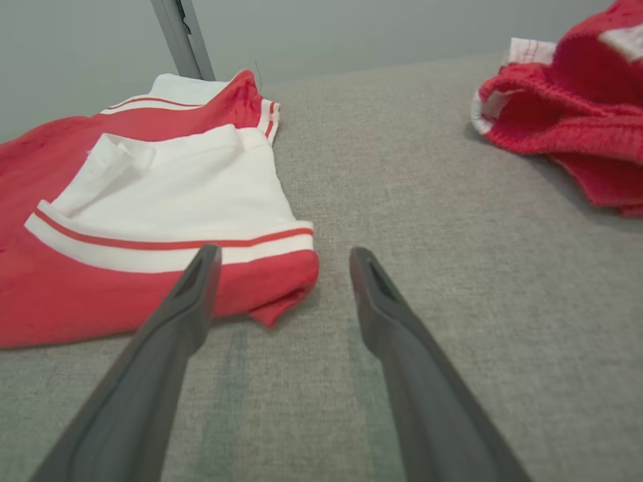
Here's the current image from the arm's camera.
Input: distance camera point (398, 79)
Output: 11.4 inches
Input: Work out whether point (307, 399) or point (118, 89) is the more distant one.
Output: point (118, 89)
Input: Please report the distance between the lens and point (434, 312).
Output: 5.1 inches
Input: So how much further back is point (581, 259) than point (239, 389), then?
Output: 1.0 inches
